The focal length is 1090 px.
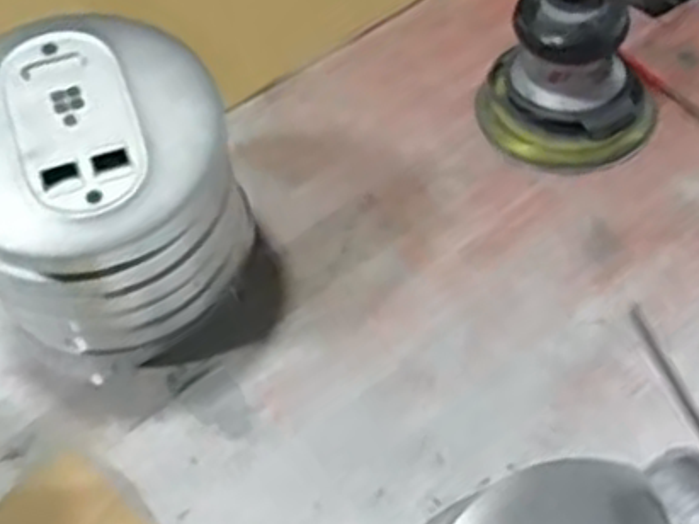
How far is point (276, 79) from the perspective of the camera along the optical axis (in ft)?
2.48

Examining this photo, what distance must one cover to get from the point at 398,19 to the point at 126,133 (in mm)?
332

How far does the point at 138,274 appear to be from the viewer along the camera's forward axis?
0.57 meters

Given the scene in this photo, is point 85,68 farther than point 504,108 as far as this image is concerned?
No

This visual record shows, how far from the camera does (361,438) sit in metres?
0.57

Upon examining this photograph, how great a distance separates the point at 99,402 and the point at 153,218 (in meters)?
0.14

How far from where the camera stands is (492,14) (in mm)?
787

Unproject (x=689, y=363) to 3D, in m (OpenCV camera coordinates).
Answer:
(0.179, 0.053, 0.557)

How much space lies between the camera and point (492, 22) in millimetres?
781

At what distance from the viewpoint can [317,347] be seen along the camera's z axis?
60.4 centimetres

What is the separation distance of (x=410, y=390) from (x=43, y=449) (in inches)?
7.50

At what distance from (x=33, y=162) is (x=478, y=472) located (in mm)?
258

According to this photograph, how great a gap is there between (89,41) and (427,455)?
26.3 centimetres

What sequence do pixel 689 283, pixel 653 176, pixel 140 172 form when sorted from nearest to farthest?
1. pixel 140 172
2. pixel 689 283
3. pixel 653 176

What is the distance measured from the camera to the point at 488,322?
23.89 inches

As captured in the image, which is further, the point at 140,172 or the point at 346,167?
the point at 346,167

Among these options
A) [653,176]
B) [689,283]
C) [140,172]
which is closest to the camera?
[140,172]

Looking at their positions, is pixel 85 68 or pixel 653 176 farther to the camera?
pixel 653 176

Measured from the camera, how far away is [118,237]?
507 millimetres

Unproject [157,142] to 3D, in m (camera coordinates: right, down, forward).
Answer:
(-0.088, -0.056, 0.519)

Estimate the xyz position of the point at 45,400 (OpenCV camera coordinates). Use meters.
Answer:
(-0.162, 0.074, 0.610)

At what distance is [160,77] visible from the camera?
534 millimetres

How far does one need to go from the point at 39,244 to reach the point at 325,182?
0.23 metres
